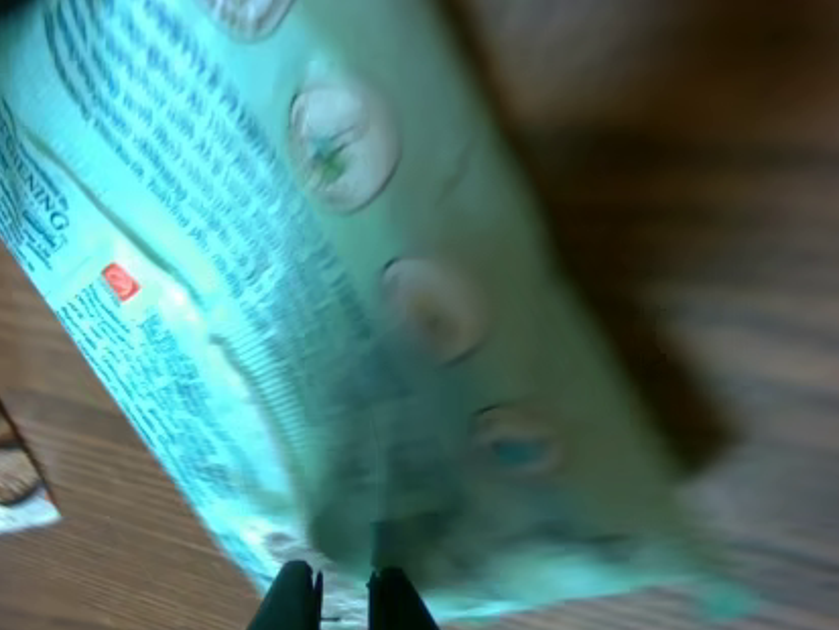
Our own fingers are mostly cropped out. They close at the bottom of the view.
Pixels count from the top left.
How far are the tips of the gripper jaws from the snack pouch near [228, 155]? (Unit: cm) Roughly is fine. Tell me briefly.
7 centimeters.
